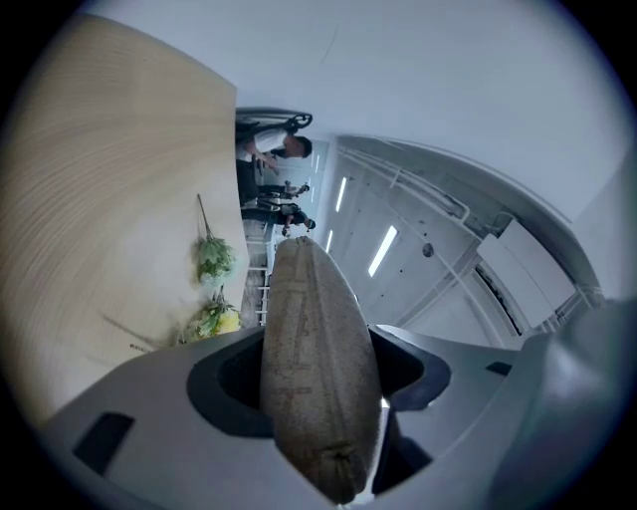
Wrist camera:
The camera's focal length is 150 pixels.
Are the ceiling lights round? No, they're long and straight.
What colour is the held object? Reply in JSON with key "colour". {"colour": "greyish beige"}
Find which of the spot at pixel (249,307) and the spot at pixel (308,219) lies farther from the camera. the spot at pixel (249,307)
Are the camera and the spot seen at (317,369) more than 0.08 m apart? no
Report the depth value at the spot at pixel (332,235). about 5.9 m
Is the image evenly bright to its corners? No, the corners fade to black around the round fisheye view.
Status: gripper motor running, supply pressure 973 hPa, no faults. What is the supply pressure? 973 hPa
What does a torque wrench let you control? How tightly a fastener is turned
